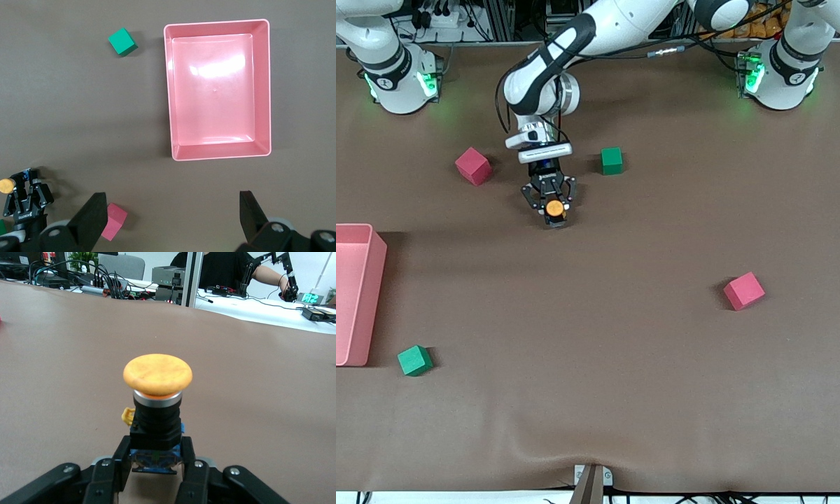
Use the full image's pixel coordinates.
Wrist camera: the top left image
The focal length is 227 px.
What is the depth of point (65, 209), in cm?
67.5
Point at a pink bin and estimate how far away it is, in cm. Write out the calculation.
Pixel: (217, 152)
Endpoints: (216, 22), (224, 158)
Span in pixels = √((224 − 216)² + (158 − 22)²) = 136 px
Physical span ≈ 32.7 cm
Depth = focal length × physical span / span in pixels = 227 × 32.7 / 136 = 54.6 cm
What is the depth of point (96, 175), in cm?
66.1
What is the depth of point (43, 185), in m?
0.593
